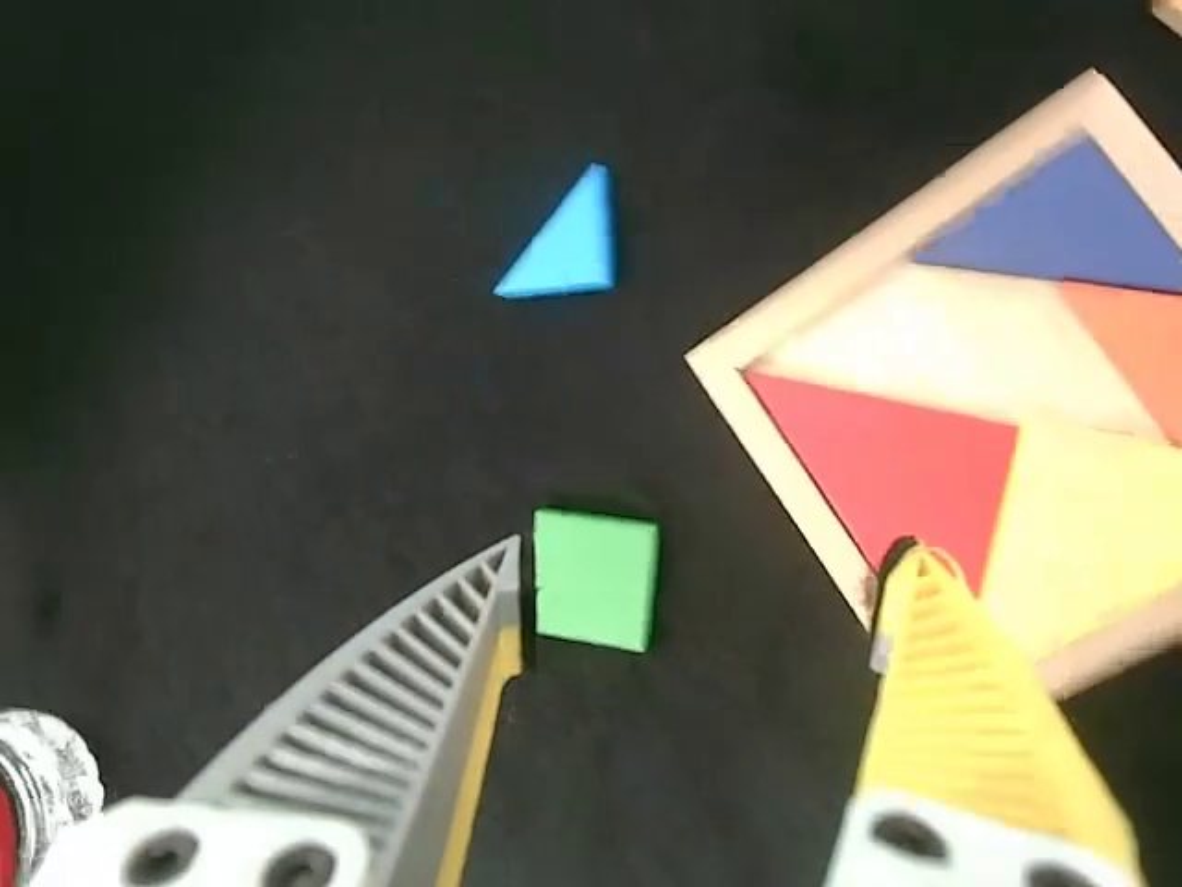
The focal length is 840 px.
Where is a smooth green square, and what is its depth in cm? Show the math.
Position in the image: (595, 583)
Endpoints: (590, 644), (594, 513)
Size in the image = √((594 − 590)² + (644 − 513)²) = 131 px
True size ≈ 3.7 cm
Distance from the camera = focal length × true size / size in the image = 840 × 3.7 / 131 = 23.7 cm
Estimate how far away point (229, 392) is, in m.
0.28
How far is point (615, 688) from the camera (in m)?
0.24
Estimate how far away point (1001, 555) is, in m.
0.21
